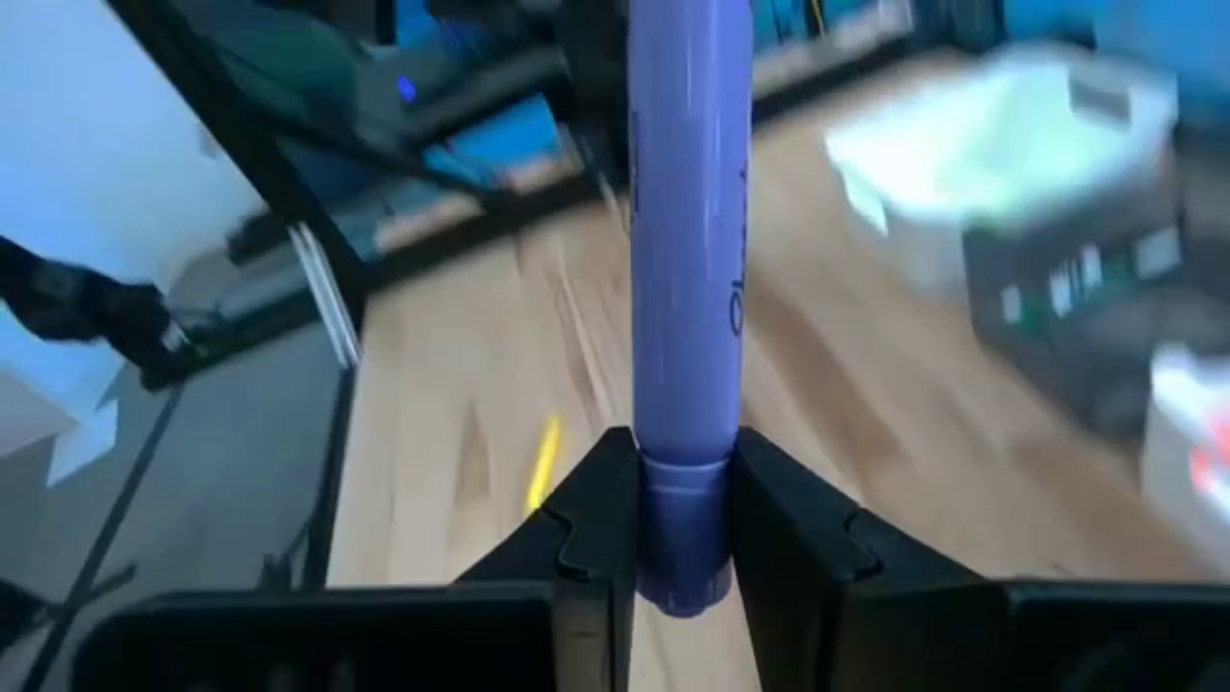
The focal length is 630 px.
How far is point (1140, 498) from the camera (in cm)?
31.8
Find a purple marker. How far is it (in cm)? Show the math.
Pixel: (687, 252)
Endpoints: (633, 308), (742, 308)
Size in pixels = 742 − 633 = 109 px
Actual size ≈ 1.6 cm
Distance = focal length × actual size ÷ size in pixels = 630 × 1.6 ÷ 109 = 9.2 cm
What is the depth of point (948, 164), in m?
0.54
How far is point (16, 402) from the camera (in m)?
2.50
